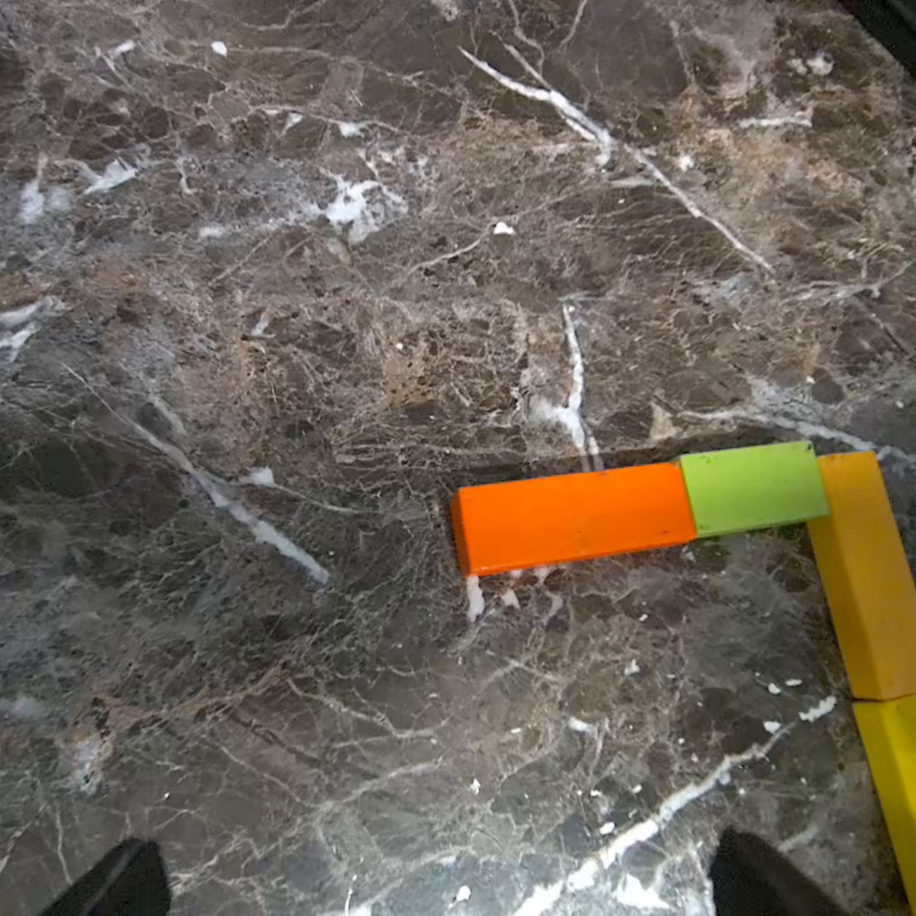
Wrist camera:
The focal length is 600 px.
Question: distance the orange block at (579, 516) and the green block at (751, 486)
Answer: 7.3 cm.

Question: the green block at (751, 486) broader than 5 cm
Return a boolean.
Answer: False

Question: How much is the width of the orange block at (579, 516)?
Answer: 2.9 cm.

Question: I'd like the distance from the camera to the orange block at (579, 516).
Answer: 21.8 cm.

